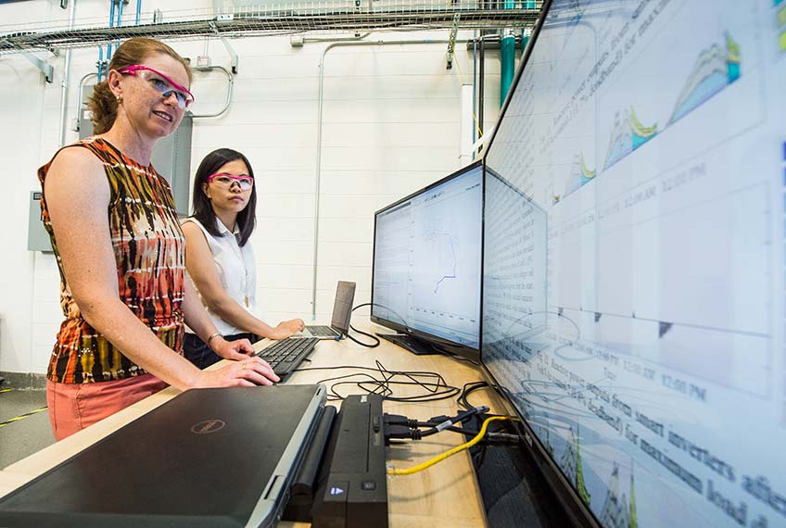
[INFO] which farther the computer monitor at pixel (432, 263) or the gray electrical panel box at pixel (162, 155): gray electrical panel box
